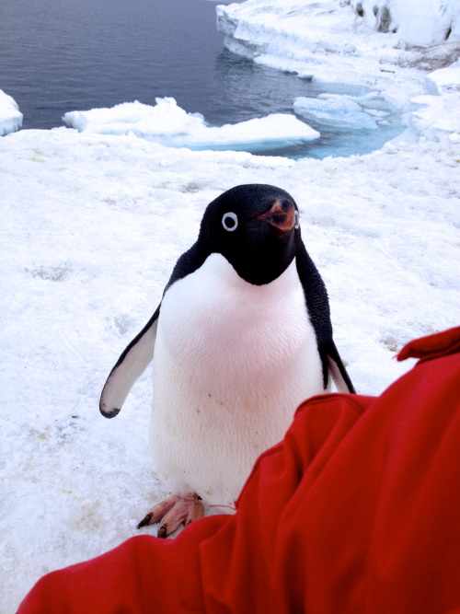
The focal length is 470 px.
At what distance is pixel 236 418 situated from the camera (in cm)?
118

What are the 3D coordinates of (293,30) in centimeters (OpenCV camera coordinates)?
(292, -1278, 2181)

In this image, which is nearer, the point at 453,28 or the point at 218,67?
the point at 453,28

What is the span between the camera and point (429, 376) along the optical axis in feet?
1.60

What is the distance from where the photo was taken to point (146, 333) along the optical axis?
1.44 m

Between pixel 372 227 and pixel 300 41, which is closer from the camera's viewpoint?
pixel 372 227

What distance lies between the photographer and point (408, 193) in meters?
3.85

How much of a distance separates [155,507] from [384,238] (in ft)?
7.70

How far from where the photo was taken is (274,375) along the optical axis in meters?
1.14

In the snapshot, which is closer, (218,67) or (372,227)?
(372,227)

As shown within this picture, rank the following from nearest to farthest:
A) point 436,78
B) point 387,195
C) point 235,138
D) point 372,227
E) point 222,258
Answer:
point 222,258 → point 372,227 → point 387,195 → point 235,138 → point 436,78

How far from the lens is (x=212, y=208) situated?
44.1 inches

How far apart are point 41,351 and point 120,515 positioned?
2.61 feet

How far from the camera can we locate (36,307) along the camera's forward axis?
2049 mm

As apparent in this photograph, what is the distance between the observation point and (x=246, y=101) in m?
17.4

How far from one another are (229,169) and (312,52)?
20072 mm

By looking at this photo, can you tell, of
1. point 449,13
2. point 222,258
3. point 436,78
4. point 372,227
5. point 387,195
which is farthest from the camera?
point 449,13

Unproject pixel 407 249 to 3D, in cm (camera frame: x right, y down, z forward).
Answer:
(109, -35, 290)

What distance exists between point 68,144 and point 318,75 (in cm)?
1706

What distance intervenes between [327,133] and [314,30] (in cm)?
1354

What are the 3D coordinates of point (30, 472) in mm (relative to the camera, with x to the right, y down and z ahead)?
(-561, 466, 1326)

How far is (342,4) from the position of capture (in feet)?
75.4

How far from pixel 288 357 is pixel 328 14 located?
26.6 m
